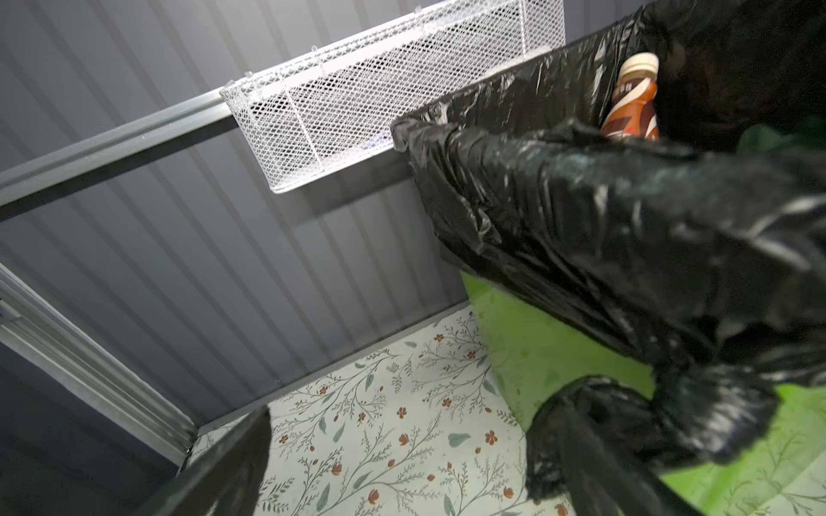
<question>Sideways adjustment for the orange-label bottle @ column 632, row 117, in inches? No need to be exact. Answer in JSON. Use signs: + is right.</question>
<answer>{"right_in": 9}</answer>
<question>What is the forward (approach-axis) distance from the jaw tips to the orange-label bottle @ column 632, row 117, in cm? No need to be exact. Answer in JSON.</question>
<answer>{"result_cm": 25}</answer>
